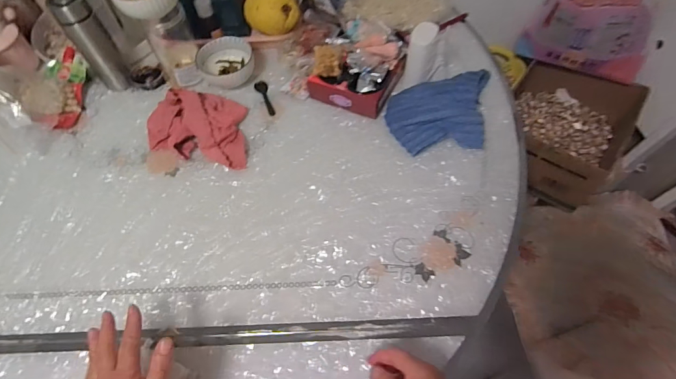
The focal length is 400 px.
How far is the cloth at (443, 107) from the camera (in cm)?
73.7
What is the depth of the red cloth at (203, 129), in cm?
75.5
